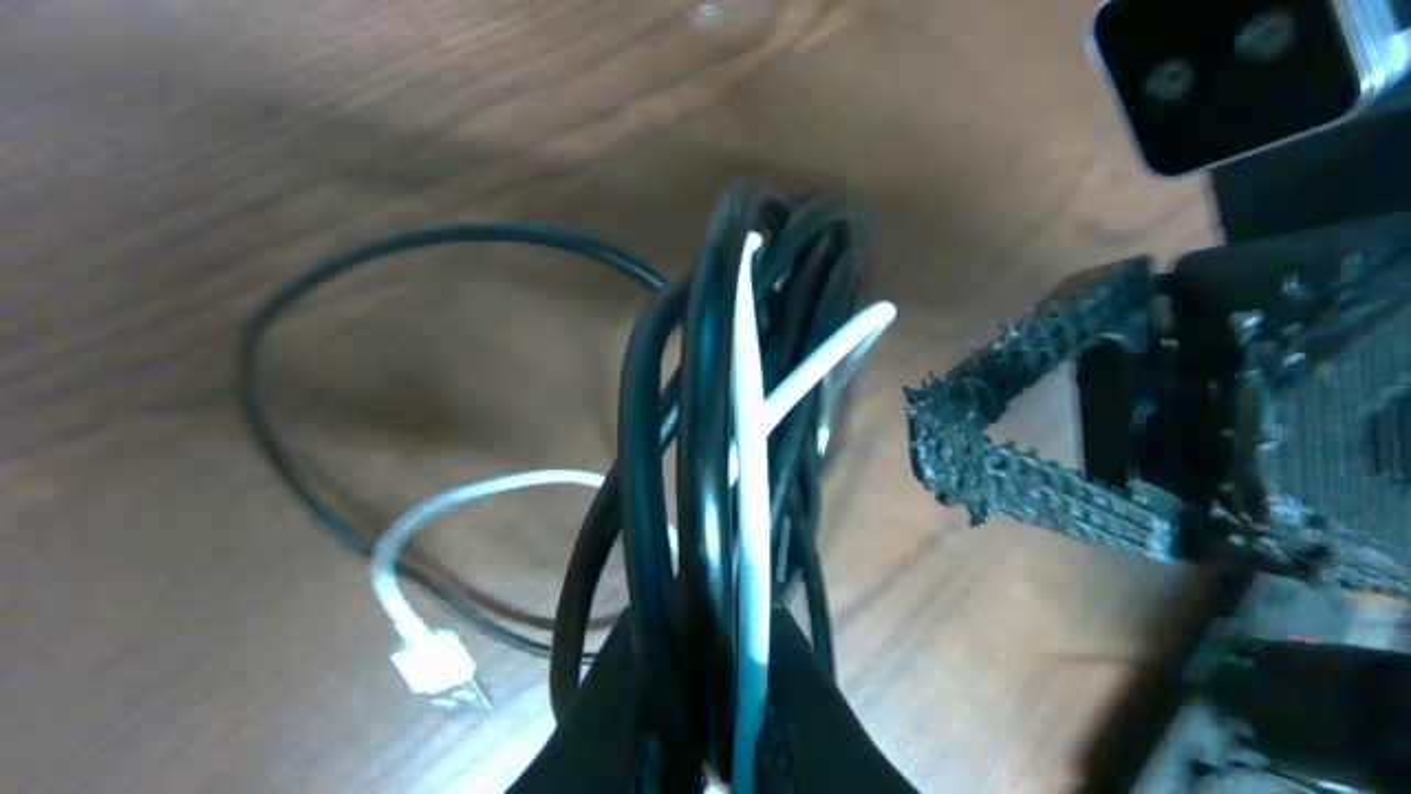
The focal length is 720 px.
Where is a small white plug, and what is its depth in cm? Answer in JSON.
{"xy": [433, 662], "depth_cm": 26.9}
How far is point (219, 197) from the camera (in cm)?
28.1
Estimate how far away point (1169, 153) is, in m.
0.153
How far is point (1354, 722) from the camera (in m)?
0.302
